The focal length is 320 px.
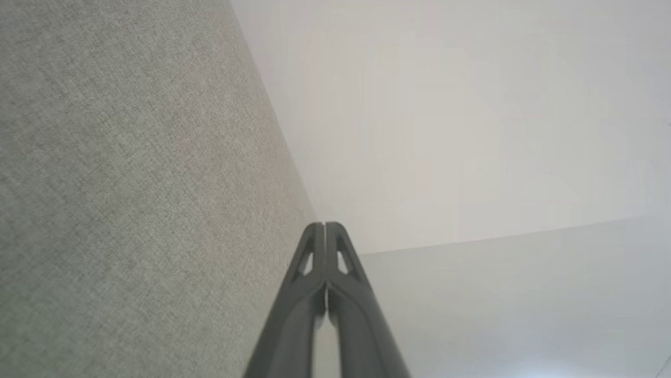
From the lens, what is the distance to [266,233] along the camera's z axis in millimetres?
284

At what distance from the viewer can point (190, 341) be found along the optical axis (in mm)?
182

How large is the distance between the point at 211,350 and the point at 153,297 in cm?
5.9

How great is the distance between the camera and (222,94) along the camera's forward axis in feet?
0.83

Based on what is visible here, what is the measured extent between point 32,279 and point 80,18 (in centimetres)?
11.7

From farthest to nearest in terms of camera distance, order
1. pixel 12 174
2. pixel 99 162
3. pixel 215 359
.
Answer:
pixel 215 359 → pixel 99 162 → pixel 12 174

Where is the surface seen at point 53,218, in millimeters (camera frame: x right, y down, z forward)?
(-111, 12, 121)

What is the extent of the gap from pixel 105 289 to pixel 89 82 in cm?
9.5

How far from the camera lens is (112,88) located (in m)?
0.15

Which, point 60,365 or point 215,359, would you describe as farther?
point 215,359

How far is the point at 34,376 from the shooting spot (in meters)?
0.11

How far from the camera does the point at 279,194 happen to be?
0.33 metres

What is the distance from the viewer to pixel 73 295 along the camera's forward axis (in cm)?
12.5

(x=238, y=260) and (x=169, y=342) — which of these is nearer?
(x=169, y=342)

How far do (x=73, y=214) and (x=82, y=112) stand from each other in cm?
4.5

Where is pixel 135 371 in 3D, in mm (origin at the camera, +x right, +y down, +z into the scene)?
(-93, 86, 148)

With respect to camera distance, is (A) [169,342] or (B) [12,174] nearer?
(B) [12,174]

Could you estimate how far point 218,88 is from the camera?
0.25m

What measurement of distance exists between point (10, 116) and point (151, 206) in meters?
0.07

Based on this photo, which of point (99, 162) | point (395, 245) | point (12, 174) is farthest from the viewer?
point (395, 245)

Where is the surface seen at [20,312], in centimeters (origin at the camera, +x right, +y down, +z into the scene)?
(-11.1, 4.4, 10.7)

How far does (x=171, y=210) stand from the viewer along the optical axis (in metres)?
0.18

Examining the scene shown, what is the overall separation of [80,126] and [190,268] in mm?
95
